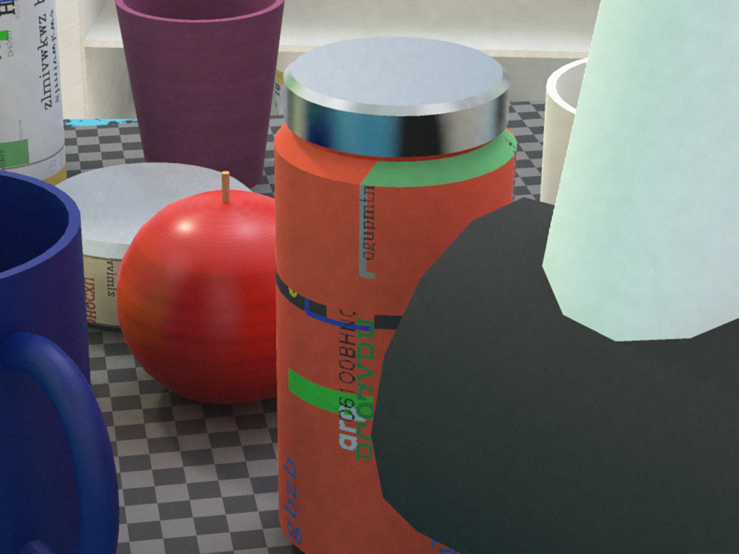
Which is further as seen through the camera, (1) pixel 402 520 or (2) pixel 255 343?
(2) pixel 255 343

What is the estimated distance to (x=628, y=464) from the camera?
35.8 cm

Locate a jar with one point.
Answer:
(362,252)

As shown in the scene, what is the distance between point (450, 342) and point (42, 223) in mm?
159

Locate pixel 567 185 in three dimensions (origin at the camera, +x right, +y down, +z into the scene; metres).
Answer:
(0.041, -0.019, 0.384)

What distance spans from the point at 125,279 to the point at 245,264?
0.043 metres

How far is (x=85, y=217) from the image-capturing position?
663mm

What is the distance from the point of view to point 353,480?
50.1cm

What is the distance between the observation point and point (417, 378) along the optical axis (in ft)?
1.287

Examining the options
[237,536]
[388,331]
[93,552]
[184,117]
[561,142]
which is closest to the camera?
[93,552]

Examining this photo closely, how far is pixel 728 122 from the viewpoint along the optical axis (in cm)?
35.6

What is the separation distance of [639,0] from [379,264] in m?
0.130

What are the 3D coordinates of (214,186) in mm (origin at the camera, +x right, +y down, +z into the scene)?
(-58, -34, 690)

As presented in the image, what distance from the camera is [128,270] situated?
59.0 cm

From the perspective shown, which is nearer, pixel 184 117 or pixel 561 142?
pixel 561 142

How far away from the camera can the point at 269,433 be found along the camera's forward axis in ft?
1.949

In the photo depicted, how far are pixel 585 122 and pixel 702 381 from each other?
0.060m

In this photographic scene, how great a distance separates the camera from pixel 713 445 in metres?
0.350
